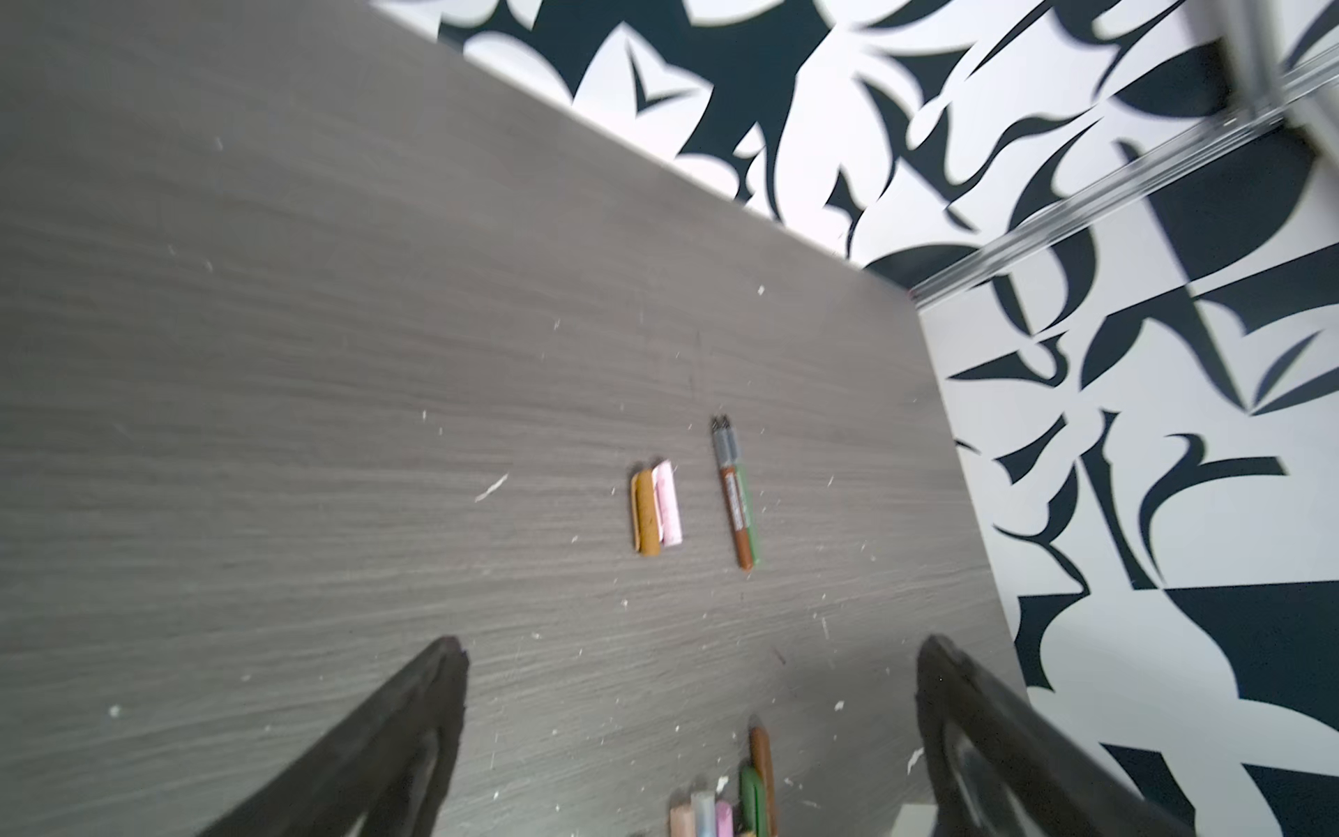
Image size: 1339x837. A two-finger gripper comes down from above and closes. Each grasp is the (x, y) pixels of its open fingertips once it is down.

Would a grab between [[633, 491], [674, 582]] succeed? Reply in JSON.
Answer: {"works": false, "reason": "finger_hits_object"}

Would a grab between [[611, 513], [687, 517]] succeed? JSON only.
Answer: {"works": true}

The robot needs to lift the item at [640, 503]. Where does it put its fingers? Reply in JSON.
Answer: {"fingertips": [[637, 456], [665, 569]]}

